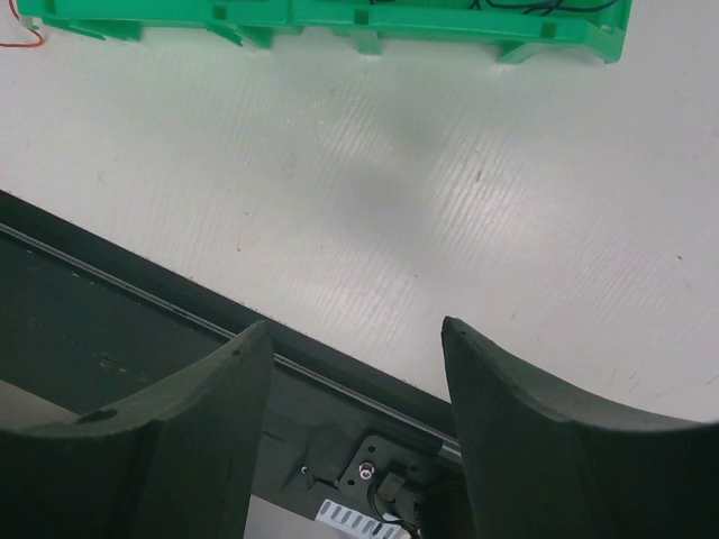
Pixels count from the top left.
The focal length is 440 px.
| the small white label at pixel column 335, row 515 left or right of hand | left |
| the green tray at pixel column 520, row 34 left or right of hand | right |
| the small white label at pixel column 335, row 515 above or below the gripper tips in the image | below |
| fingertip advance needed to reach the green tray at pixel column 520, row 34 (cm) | 14 |
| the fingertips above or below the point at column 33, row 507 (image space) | above |
